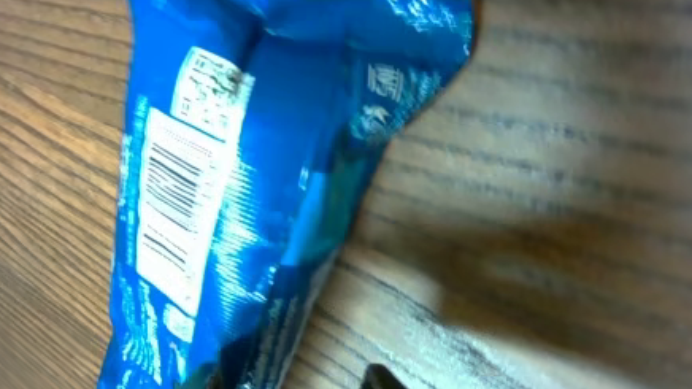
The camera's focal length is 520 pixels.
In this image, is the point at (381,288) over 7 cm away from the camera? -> yes
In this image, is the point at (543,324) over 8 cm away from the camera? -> yes
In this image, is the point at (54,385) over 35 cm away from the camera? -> no
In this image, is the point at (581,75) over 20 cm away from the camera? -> no
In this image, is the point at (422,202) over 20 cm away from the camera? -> no
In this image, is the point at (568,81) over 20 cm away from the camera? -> no
